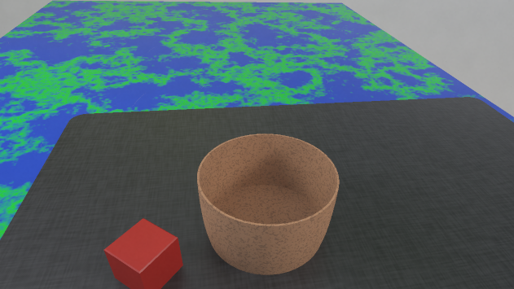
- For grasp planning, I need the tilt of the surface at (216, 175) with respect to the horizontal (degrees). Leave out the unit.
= 87
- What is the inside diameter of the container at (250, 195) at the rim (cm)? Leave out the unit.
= 10
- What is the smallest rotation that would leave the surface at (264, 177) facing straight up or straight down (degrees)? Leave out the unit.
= 82
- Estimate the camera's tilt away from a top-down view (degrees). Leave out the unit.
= 55
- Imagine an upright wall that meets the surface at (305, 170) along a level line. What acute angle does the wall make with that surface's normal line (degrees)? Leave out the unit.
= 87
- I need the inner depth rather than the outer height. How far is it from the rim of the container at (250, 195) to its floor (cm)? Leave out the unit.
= 5
